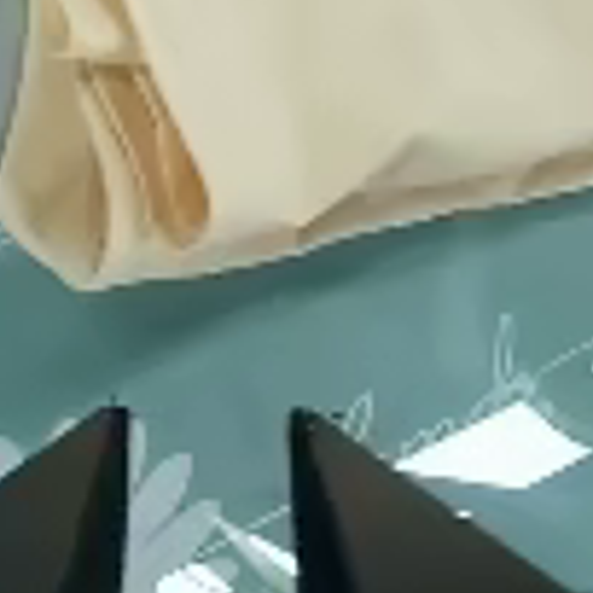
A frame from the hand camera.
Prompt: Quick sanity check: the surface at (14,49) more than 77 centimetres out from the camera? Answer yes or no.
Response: no

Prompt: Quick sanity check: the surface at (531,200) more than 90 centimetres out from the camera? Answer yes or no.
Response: no

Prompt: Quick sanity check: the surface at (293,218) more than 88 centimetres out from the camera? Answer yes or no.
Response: no

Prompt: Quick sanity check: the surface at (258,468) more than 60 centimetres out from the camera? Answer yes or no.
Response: no

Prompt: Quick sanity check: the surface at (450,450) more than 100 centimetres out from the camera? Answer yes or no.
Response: no

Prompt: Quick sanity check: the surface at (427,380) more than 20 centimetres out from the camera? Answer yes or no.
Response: yes

